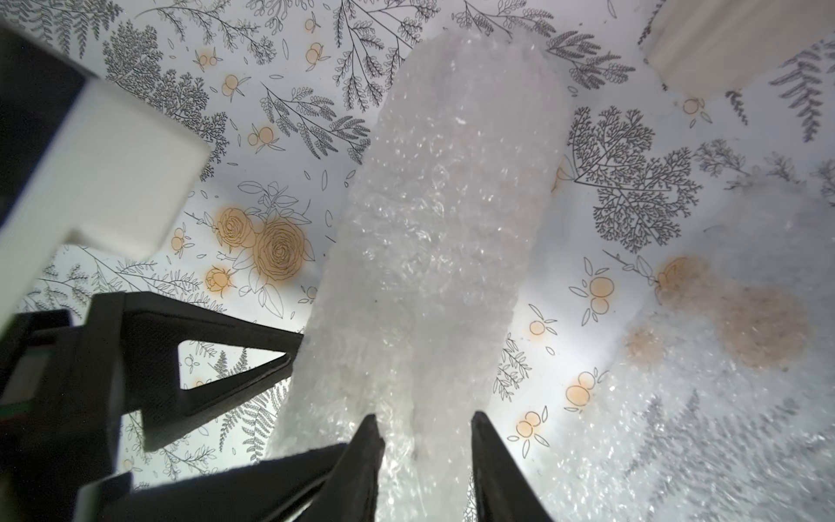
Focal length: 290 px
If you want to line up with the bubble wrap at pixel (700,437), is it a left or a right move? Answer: right
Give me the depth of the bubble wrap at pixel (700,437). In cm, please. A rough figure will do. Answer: 16 cm
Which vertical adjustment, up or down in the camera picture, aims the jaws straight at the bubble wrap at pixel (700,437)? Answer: down
